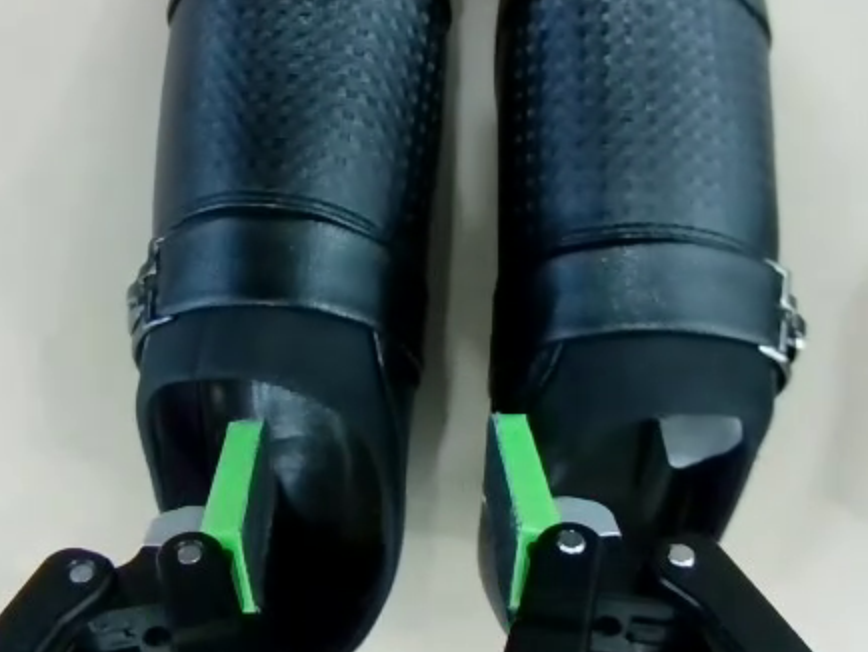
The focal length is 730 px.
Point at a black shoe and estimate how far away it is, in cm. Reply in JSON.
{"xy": [311, 7], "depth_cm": 17.2}
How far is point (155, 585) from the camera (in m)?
0.096
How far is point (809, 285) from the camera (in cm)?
23.2
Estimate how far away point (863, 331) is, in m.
0.234
